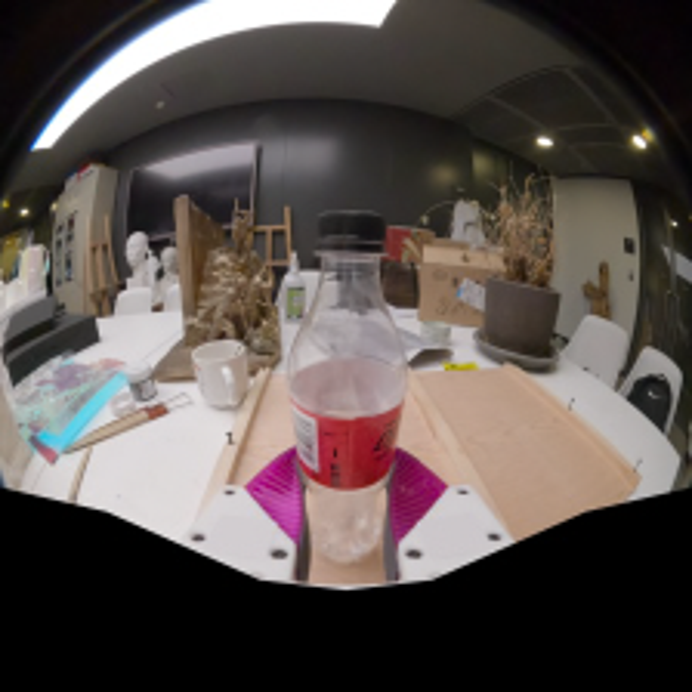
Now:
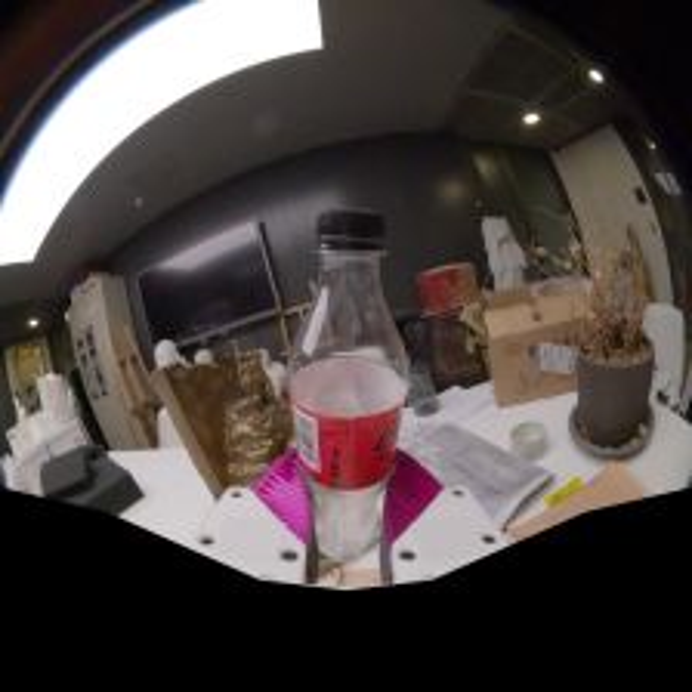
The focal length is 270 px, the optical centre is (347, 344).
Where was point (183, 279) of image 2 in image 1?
[173, 181]
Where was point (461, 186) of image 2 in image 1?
[453, 173]
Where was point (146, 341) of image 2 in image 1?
[121, 232]
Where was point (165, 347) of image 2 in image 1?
[137, 238]
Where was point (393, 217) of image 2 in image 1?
[378, 176]
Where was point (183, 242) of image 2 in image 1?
[184, 148]
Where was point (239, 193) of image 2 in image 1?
[250, 117]
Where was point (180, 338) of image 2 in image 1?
[153, 233]
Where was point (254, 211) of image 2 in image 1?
[256, 137]
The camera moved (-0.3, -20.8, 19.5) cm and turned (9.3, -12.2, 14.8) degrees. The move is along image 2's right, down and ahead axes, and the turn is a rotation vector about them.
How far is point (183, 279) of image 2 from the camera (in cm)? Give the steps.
Match in image 1: (173, 181)
Lens distortion: too large to triangulate
Estimated depth ~ 218.3 cm
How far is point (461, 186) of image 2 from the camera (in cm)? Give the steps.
Match in image 1: (453, 173)
Lens distortion: too large to triangulate
Estimated depth ~ 214.3 cm
